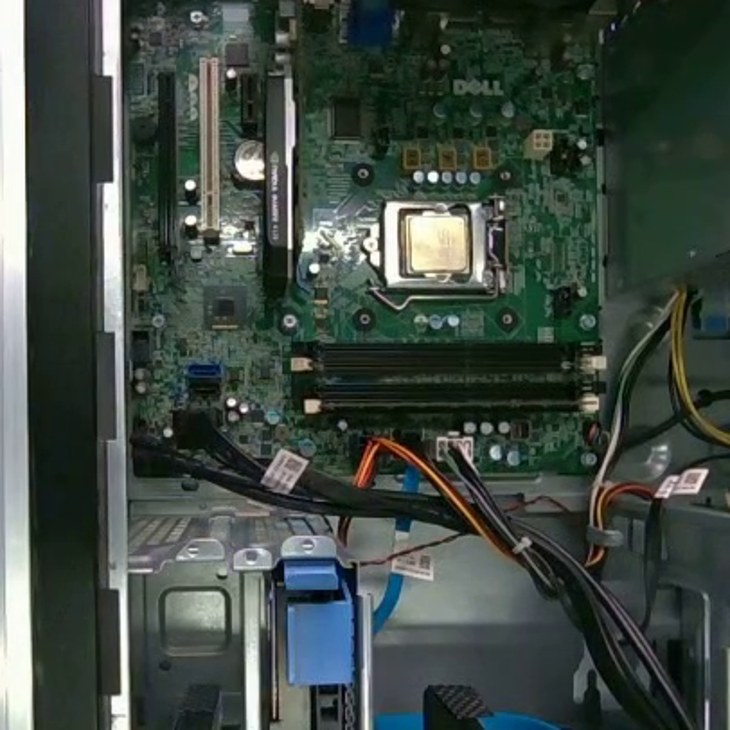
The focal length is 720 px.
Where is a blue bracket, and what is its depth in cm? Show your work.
Position in the image: (322, 610)
Opposite edges: (317, 560), (323, 684)
Apparent size = sqrt((323 - 317)**2 + (684 - 560)**2) = 124 px
Real size ~ 4.1 cm
Depth = focal length * real size / apparent size = 720 * 4.1 / 124 = 23.8 cm
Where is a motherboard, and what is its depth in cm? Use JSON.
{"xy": [365, 229], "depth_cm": 36.7}
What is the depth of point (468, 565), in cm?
39.1
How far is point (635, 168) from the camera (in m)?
0.356
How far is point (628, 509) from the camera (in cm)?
33.9
